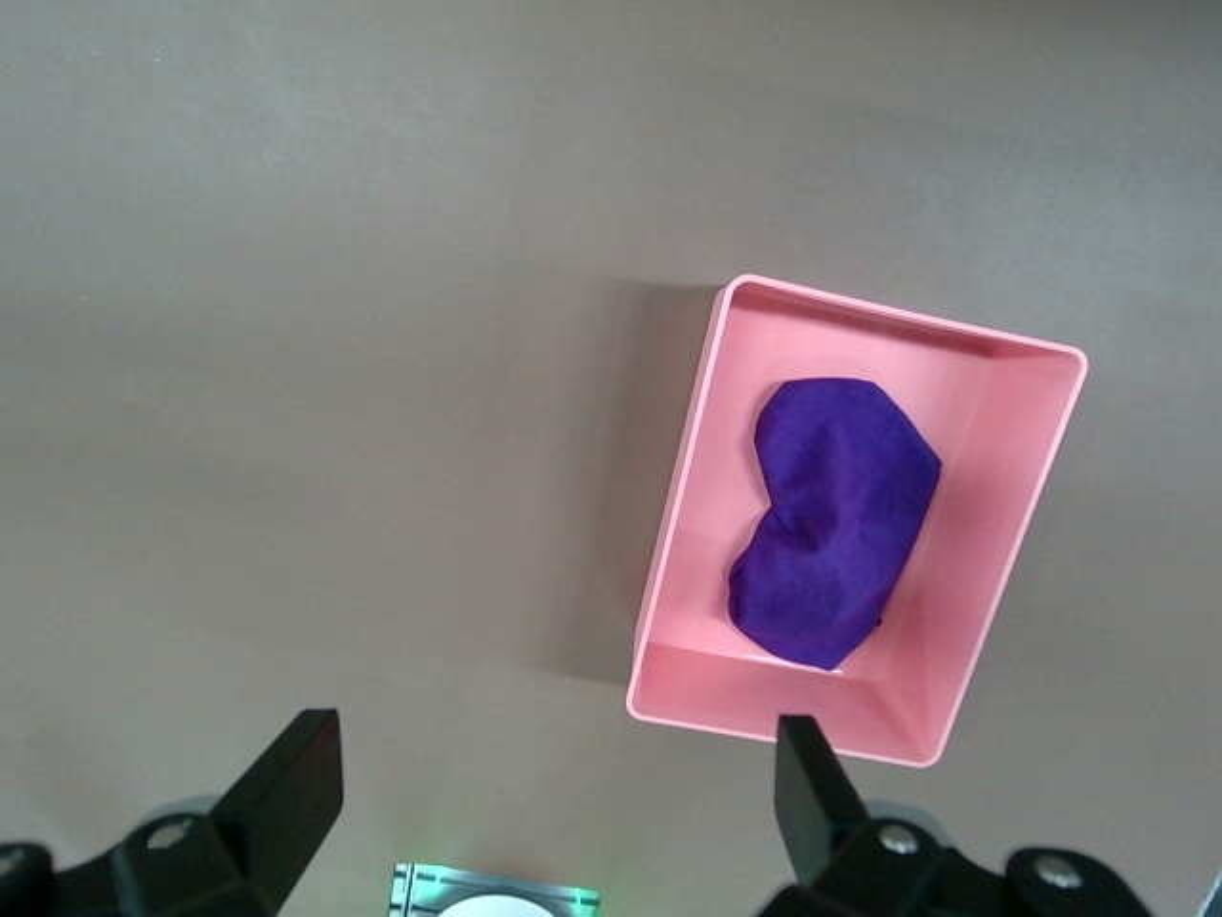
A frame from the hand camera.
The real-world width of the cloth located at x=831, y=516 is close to 0.123 metres.
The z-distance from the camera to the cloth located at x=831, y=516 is 0.563 metres.
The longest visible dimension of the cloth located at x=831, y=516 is 0.237 metres.
